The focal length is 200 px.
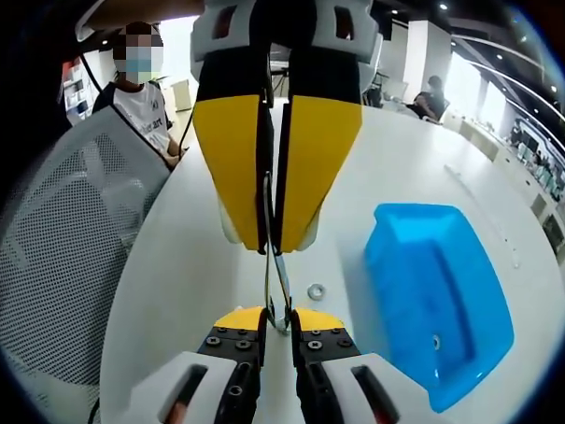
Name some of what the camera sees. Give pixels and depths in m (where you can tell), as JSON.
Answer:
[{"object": "loose washer", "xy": [316, 291], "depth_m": 0.152}, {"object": "single stored washer", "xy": [435, 342]}, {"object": "blue container", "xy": [391, 273], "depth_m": 0.128}, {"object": "tweezers", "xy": [273, 262]}]

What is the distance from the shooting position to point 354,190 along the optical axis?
9.95 inches

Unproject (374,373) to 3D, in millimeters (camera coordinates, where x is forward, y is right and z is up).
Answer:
(45, 31, -54)

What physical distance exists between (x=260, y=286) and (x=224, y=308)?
0.035 meters

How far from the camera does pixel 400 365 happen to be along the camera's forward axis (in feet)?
0.298

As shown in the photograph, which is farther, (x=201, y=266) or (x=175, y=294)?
(x=201, y=266)

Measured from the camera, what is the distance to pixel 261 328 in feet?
0.262

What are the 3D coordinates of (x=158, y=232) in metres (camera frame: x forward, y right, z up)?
(0.193, -0.142, -0.022)

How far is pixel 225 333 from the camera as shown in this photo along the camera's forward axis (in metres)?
0.073

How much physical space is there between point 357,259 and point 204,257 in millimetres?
146

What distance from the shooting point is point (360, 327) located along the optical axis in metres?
0.128

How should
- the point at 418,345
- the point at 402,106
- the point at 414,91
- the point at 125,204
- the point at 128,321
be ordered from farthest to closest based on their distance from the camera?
the point at 414,91, the point at 402,106, the point at 125,204, the point at 128,321, the point at 418,345

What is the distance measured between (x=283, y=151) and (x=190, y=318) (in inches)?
5.81

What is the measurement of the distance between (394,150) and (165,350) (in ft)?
1.580

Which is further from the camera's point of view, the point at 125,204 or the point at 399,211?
the point at 125,204

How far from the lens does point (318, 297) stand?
0.148 meters

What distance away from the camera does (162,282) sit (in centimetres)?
15.0

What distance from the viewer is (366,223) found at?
0.208 metres
